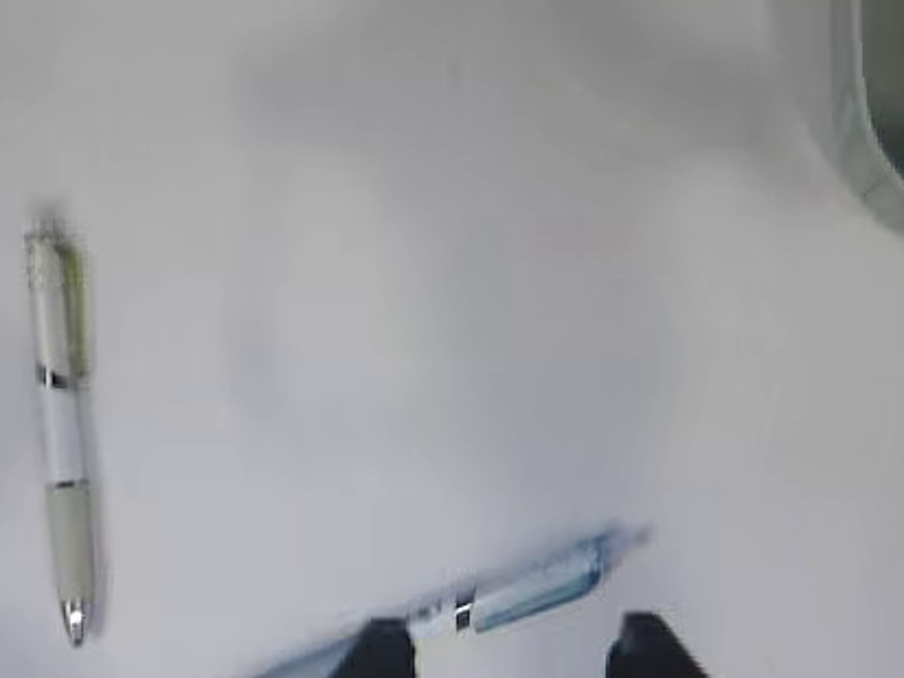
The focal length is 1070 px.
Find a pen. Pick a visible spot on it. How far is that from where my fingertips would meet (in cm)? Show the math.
Where the fingertips would meet: at (505, 646), depth ≈ 12.1 cm
Pen: at (55, 264), depth ≈ 35.9 cm
Ahead = object depth − fingertip depth = 35.9 − 12.1 = 23.8 cm
Right of the fingertips ≈ -15.1 cm
Down from the fingertips ≈ -7.7 cm
Total distance = √(ahead² + right² + down²) = √(23.8² + (-15.1)² + (-7.7)²) = 29.2 cm
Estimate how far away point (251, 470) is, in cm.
35.6
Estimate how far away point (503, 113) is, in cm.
34.4
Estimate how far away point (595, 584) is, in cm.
33.7
